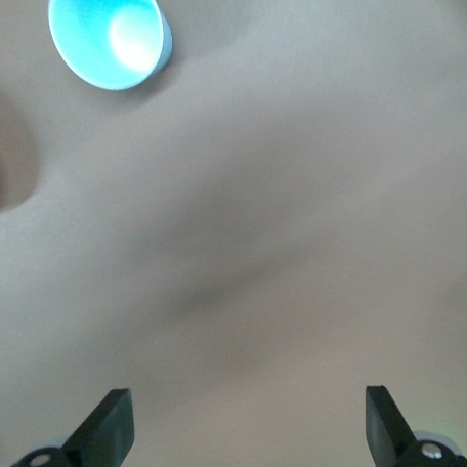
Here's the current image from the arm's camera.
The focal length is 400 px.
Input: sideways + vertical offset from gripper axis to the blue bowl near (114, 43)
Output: 12.6 cm left; 21.3 cm up.
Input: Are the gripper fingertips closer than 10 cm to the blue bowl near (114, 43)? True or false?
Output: False.
